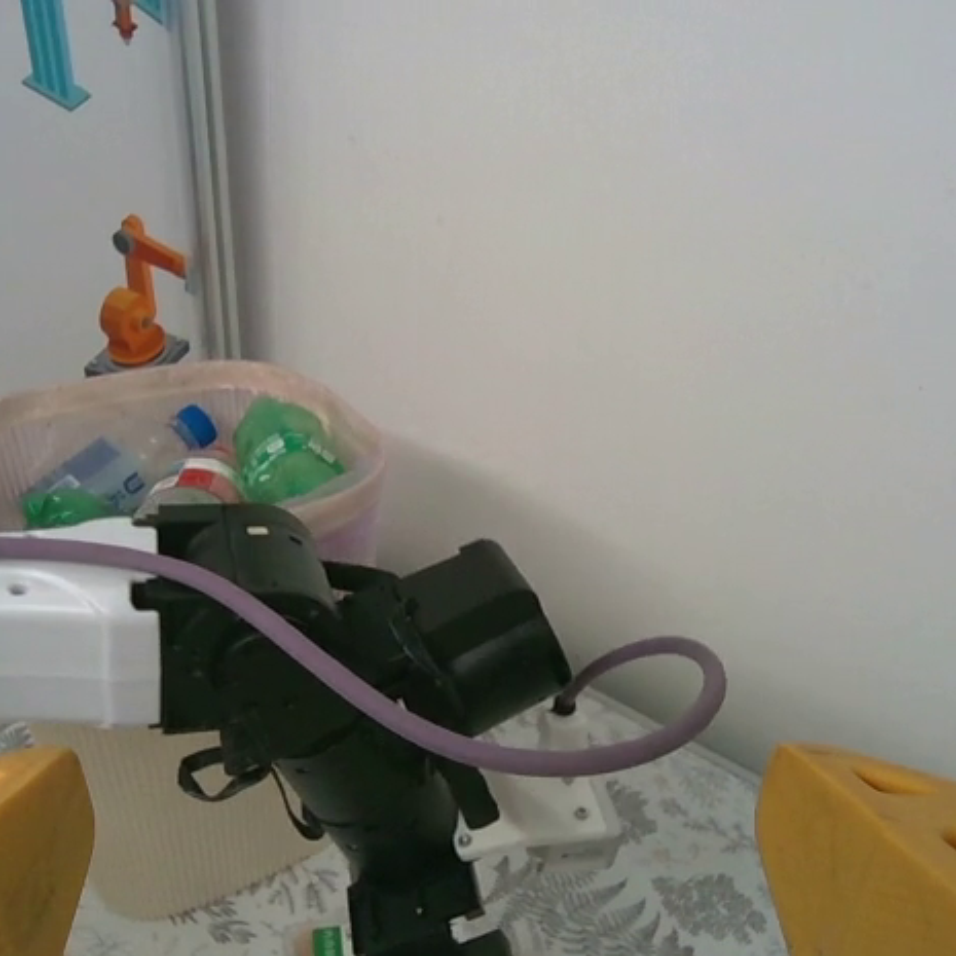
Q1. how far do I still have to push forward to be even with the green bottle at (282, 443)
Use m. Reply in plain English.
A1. Only counting the approach direction, the green bottle at (282, 443) is forward of the fingertip plane by 0.392 metres.

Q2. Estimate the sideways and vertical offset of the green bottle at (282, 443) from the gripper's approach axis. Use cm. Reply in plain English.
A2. To center the green bottle at (282, 443) on the tool axis, the gripper moves 8.5 centimetres to the left and 12.2 centimetres down.

